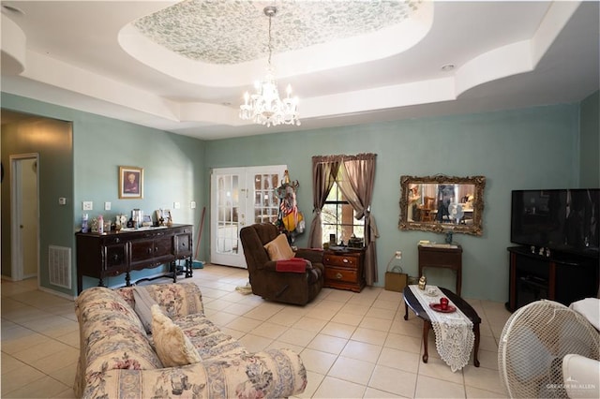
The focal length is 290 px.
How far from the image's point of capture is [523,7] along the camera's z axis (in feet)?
7.31

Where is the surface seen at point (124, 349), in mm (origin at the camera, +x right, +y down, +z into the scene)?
(-745, 637, 1221)

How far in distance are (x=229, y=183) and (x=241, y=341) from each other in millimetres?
3713

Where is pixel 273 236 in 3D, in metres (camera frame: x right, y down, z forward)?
(-0.41, 0.57, 4.43)

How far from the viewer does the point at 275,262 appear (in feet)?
12.7

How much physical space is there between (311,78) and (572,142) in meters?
3.44

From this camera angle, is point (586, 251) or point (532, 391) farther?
point (586, 251)

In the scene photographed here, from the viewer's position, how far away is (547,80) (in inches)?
116

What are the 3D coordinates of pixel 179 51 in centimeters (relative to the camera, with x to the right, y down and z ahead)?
(-144, -178, 345)

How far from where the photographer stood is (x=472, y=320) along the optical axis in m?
2.50

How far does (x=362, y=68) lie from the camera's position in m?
3.31

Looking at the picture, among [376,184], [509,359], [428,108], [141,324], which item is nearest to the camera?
[509,359]

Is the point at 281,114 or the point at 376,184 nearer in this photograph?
the point at 281,114

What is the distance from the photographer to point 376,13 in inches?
109

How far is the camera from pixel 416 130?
4414mm

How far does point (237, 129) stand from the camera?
5238 millimetres

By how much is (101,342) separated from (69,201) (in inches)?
144

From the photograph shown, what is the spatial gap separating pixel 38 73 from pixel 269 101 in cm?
246

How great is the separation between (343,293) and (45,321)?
12.4 feet

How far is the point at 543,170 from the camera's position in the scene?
382cm

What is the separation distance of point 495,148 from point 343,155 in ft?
7.08

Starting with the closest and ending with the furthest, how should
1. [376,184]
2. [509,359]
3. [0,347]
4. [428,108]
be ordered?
[509,359]
[0,347]
[428,108]
[376,184]
